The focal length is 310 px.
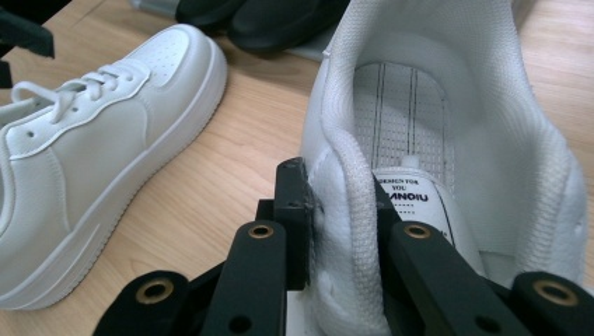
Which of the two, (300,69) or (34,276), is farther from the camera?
(300,69)

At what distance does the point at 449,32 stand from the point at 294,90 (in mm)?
162

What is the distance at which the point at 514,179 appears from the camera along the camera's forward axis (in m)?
0.107

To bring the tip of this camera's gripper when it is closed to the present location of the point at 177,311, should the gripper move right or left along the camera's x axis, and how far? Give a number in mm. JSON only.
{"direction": "left", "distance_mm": 29}

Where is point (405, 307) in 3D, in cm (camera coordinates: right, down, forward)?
(2.4, 3.1, 6.6)

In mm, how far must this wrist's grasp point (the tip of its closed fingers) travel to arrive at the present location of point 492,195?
75

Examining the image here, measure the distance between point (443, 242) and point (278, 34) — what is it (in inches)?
10.48

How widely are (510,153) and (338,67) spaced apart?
69 millimetres

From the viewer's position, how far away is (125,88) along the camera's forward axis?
0.769 feet

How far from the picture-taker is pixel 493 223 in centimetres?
12.6

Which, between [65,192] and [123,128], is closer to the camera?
[65,192]

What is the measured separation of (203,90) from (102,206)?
129 mm

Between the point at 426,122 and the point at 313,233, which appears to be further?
the point at 426,122

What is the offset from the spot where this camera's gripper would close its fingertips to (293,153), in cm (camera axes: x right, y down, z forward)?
(-1.1, -1.9, 14.3)

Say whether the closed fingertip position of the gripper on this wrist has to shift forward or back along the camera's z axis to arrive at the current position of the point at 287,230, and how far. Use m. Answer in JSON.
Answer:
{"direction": "back", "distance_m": 0.033}

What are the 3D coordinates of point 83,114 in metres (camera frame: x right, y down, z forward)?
(-0.150, -0.038, 0.213)

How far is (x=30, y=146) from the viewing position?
0.190 m

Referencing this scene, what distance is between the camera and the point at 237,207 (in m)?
0.243

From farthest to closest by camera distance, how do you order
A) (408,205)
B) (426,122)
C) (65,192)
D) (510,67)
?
(65,192) → (426,122) → (408,205) → (510,67)

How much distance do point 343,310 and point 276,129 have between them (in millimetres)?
210

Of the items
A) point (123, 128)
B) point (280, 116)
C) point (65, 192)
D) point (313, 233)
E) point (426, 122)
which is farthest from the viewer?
point (280, 116)

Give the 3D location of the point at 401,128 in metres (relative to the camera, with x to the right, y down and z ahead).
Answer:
(0.061, -0.023, 0.177)

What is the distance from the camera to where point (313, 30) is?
11.59 inches

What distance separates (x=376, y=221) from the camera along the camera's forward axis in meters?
0.077

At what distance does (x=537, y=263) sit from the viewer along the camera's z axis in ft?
0.278

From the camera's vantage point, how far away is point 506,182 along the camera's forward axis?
0.375 feet
